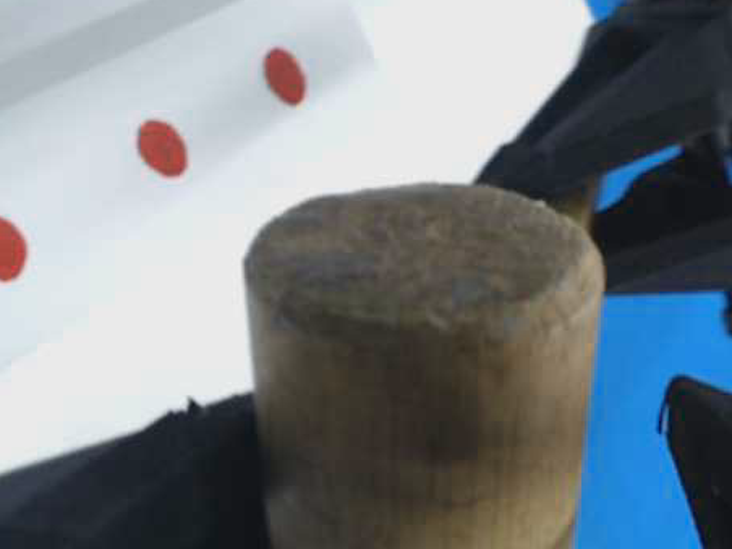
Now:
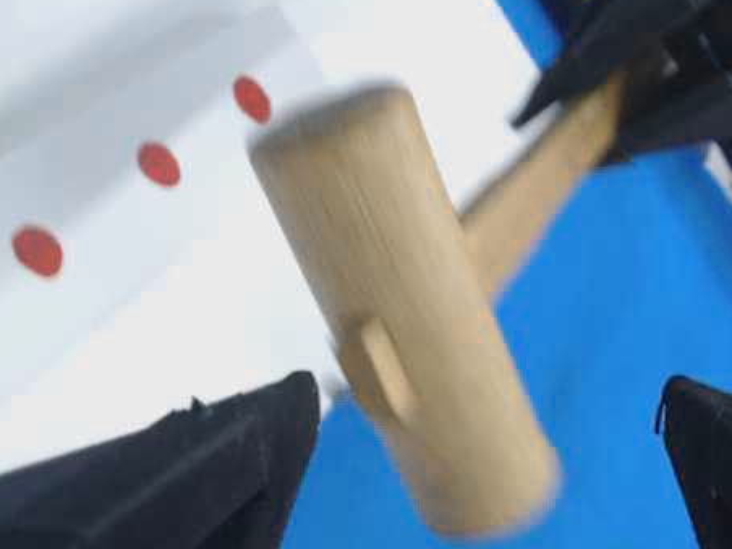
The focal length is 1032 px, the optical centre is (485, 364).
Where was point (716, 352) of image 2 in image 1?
out of view
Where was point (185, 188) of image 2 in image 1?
[189, 183]
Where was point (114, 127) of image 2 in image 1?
[112, 99]
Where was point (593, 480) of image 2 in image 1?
[610, 533]
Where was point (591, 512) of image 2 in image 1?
out of view
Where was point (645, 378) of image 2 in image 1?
hidden
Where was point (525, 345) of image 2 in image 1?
hidden
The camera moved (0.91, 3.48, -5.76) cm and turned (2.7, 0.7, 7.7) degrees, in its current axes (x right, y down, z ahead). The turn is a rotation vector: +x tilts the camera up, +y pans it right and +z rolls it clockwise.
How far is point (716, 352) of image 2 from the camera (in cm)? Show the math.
Match in image 1: out of view, so can't triangulate
Estimated depth ≈ 73.1 cm
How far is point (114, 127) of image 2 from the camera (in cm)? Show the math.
Match in image 1: (112, 99)
Lens distortion: small
Corrected for the turn = (112, 99) rotated by (-2.7, -0.7, -7.7) degrees = (73, 202)
Disparity in y = 202 − 127 = 75 px
Pixels from centre = 202 − 364 = -162 px
Depth = (focal length × move down − pixels from centre × move ahead) / disparity = (1032 × 3.48 − (-162) × (-5.76)) / 75 = (3591.36 − 933.12) / 75 = 2658.24 / 75 = 35.4 cm
